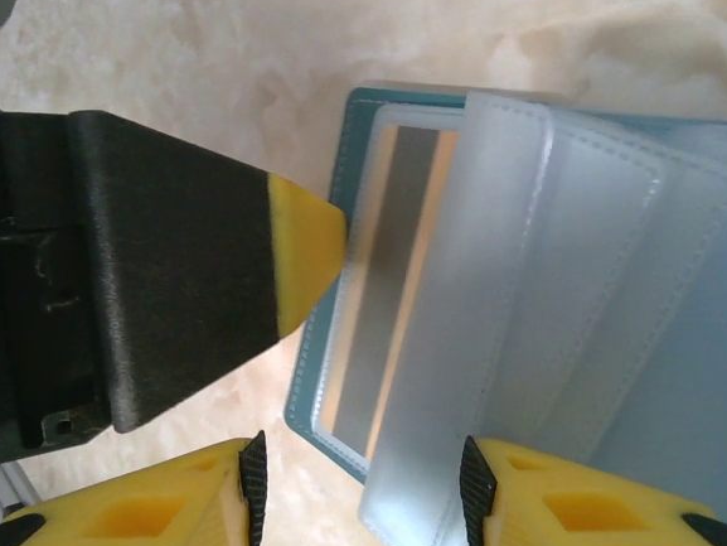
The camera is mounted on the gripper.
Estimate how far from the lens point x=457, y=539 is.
Roughly 107 mm.

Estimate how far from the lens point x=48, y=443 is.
Roughly 89 mm.

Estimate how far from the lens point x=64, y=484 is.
Roughly 296 mm.

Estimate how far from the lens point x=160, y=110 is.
Roughly 219 mm.

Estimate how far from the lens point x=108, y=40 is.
Roughly 254 mm.

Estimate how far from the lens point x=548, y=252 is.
Roughly 91 mm.

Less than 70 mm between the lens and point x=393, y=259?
No.

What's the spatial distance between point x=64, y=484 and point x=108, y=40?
Roughly 257 mm.

